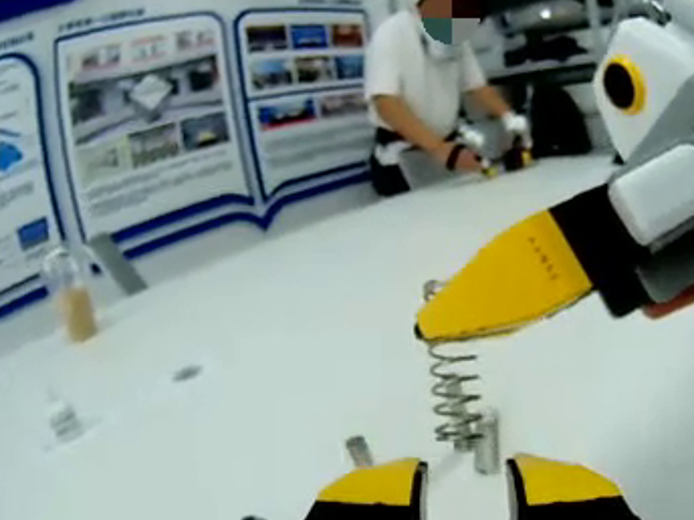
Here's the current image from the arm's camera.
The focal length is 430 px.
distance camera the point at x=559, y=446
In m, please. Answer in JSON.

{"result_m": 0.23}

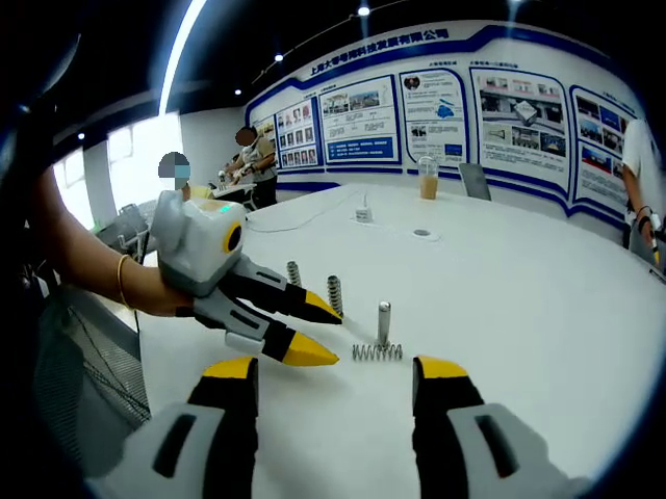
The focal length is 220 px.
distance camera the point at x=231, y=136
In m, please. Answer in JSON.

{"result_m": 3.94}

